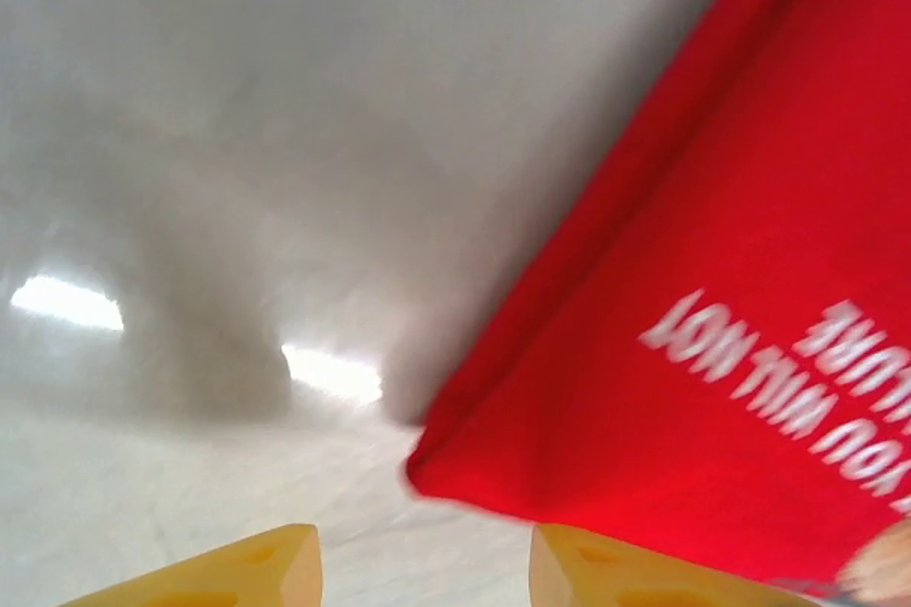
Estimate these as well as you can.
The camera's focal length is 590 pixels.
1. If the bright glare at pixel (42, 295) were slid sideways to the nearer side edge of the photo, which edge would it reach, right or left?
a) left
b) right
a
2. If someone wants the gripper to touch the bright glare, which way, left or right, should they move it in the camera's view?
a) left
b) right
a
